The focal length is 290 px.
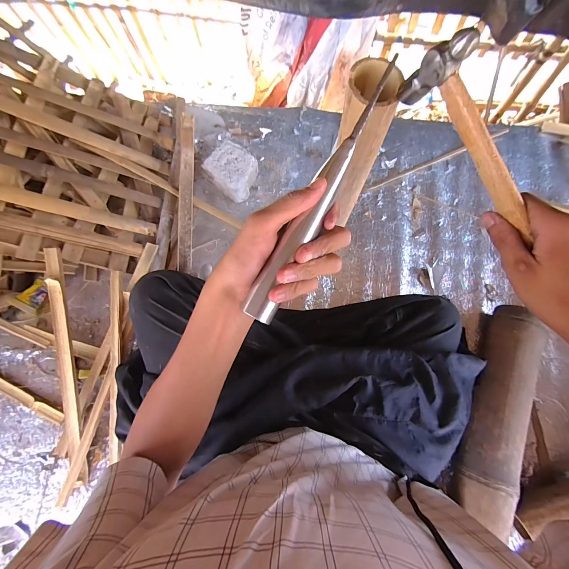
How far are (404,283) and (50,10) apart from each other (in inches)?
78.04

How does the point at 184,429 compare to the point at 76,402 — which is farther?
the point at 76,402

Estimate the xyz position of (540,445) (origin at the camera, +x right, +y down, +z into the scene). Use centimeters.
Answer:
(57.5, 36.1, 64.9)

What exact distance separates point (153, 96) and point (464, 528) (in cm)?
200.0

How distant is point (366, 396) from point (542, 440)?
0.477 m

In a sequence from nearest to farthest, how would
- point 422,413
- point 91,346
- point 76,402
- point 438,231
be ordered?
point 422,413 → point 76,402 → point 91,346 → point 438,231

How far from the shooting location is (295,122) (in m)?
0.891

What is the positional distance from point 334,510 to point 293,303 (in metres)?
0.529

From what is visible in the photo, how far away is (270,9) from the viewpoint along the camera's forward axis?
1.051 metres

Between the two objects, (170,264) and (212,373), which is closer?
(212,373)

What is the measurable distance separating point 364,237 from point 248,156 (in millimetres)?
378

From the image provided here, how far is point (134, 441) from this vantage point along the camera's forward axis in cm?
33.2

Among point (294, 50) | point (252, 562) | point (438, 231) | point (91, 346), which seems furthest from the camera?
point (294, 50)

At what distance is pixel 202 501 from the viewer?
0.239 metres

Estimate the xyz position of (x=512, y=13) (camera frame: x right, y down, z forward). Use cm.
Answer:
(72.5, -86.1, 92.0)

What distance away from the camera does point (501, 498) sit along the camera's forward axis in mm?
545

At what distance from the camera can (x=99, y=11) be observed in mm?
1296

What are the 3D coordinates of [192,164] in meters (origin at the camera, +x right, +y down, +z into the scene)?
(-0.239, -0.312, 0.754)

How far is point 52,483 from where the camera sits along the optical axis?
62.9cm

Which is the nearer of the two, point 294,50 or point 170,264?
point 170,264

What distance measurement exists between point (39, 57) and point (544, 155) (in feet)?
4.476

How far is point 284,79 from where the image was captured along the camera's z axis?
1314 millimetres

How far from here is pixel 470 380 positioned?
61.0 centimetres
